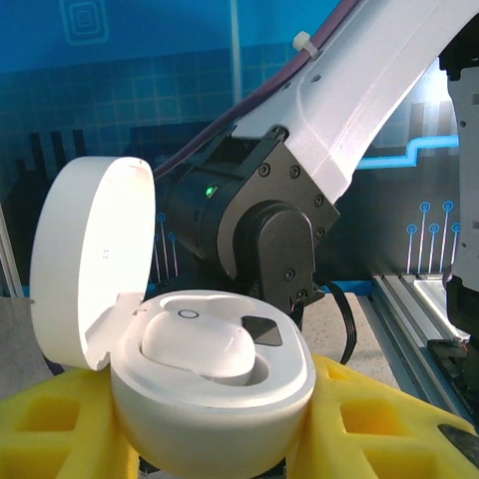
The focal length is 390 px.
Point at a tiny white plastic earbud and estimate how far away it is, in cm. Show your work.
Location: (188, 339)
Endpoints: (147, 327), (255, 360)
Apparent span = √((255 - 147)² + (360 - 327)²) = 113 px
Real span ≈ 2.4 cm
Distance from the camera = focal length · real span / apparent span = 390 · 2.4 / 113 = 8.3 cm
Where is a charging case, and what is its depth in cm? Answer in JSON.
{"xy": [199, 424], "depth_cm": 6.7}
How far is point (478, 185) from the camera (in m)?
0.313
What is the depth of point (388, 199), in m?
0.659
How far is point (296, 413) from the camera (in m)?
0.071
